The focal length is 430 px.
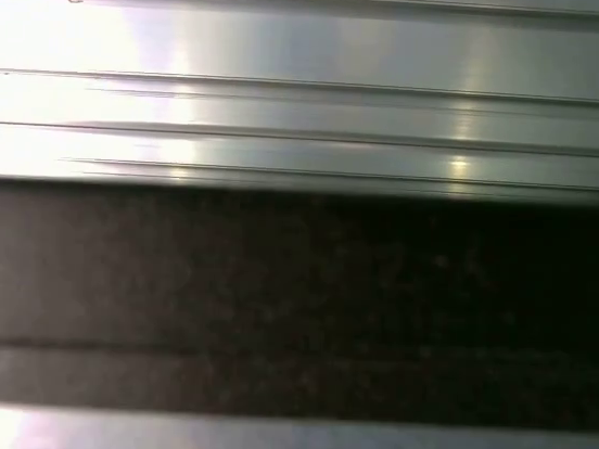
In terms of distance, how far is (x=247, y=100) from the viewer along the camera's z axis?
192 mm

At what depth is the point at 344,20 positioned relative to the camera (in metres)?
0.188

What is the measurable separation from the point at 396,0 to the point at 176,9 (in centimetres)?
9.7

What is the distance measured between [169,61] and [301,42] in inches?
2.33

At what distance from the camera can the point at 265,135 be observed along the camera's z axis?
7.62 inches

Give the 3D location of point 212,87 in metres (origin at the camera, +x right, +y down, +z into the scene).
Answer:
(-0.039, -0.062, 0.192)

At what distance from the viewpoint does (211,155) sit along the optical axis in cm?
19.4

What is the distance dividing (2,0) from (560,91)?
0.832 ft

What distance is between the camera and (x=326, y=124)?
0.637ft

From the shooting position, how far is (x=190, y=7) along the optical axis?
0.186 metres

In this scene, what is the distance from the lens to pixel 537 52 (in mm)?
191

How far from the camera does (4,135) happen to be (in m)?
0.194

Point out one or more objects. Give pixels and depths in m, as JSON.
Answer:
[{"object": "ribbed table", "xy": [292, 81], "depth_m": 0.191}]

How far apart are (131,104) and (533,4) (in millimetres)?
184

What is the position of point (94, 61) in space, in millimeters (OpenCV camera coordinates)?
(-92, -74, 189)
